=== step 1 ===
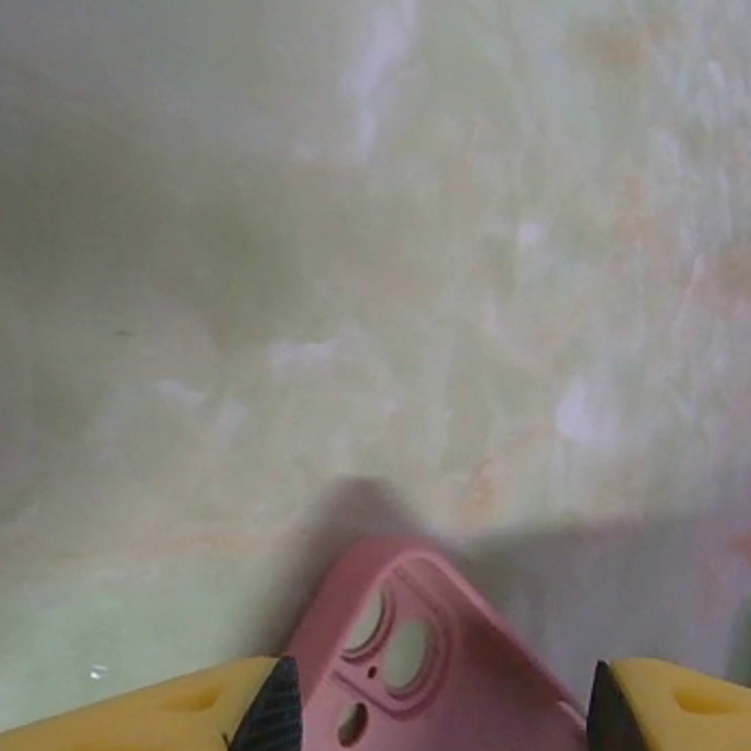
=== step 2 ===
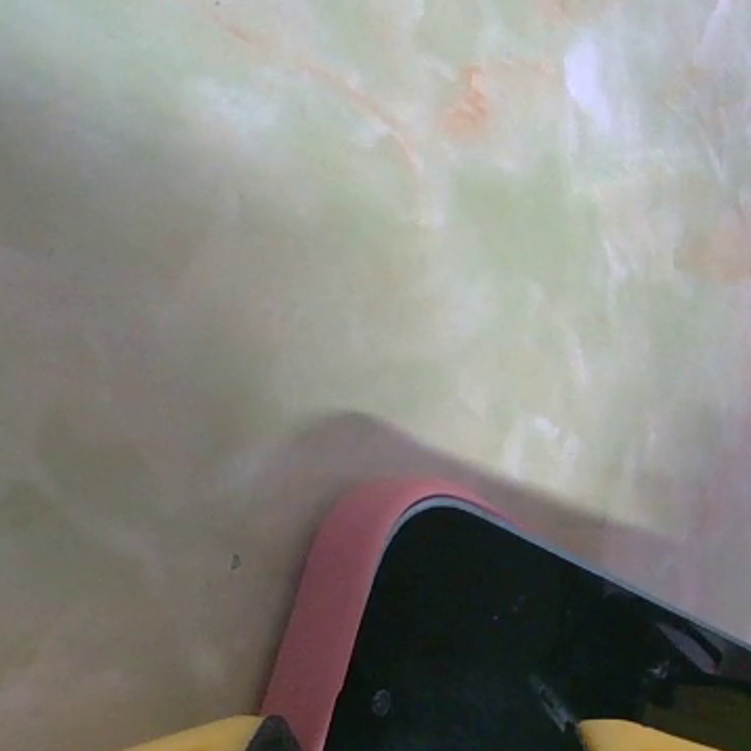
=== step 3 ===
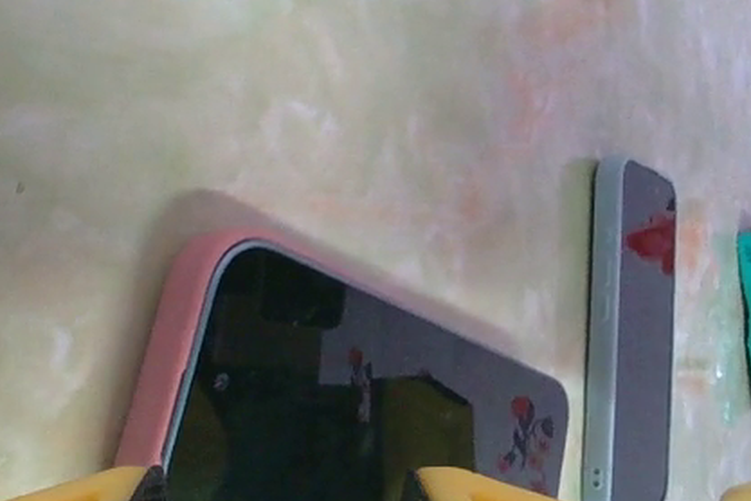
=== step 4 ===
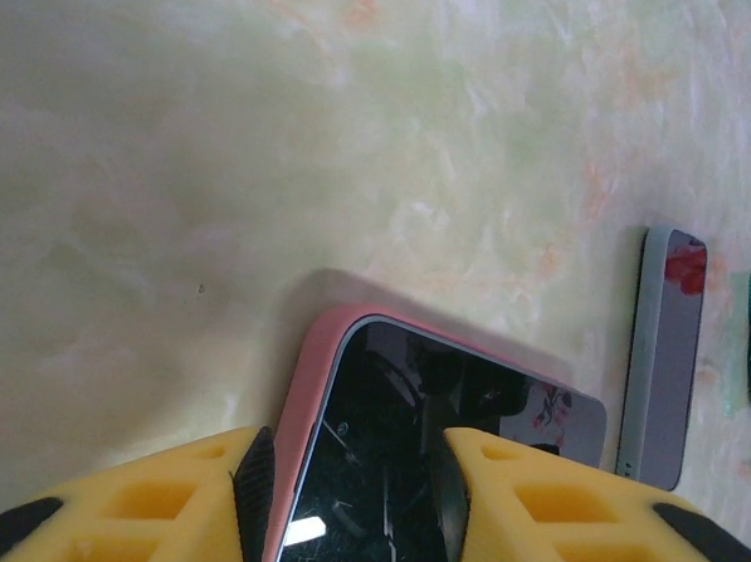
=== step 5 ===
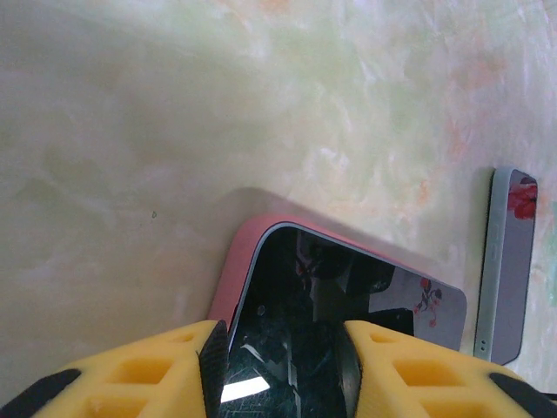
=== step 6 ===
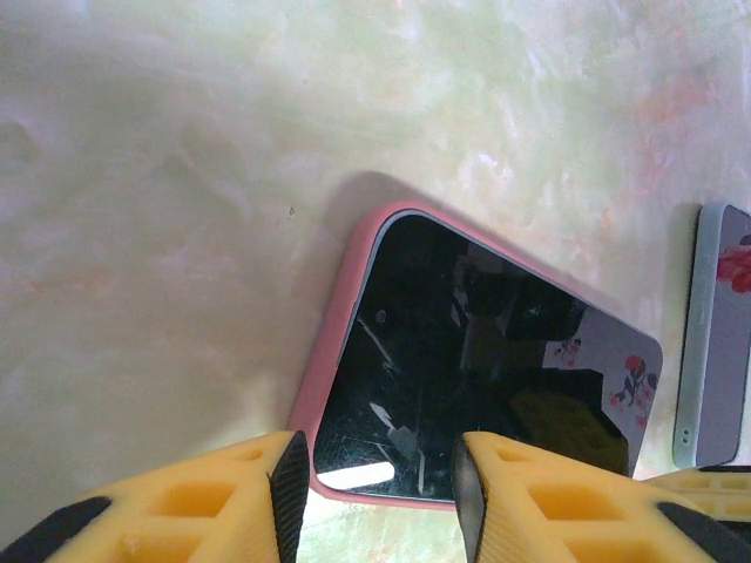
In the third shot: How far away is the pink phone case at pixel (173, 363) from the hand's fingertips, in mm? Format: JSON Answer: {"estimate_mm": 35}
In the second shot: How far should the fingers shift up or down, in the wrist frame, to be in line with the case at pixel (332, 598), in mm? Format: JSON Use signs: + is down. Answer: {"down_mm": -6}
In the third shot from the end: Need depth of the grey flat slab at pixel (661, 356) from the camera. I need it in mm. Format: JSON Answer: {"estimate_mm": 256}
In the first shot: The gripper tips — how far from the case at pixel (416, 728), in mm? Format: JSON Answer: {"estimate_mm": 80}
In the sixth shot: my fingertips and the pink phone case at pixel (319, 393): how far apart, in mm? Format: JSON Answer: {"estimate_mm": 16}
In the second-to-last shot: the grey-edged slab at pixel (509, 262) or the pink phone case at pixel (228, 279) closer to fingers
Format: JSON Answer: {"estimate": "pink phone case"}
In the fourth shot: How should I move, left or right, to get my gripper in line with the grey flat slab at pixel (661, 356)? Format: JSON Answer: {"estimate": "right"}
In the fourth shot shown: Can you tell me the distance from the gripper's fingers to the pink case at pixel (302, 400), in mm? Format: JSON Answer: {"estimate_mm": 22}
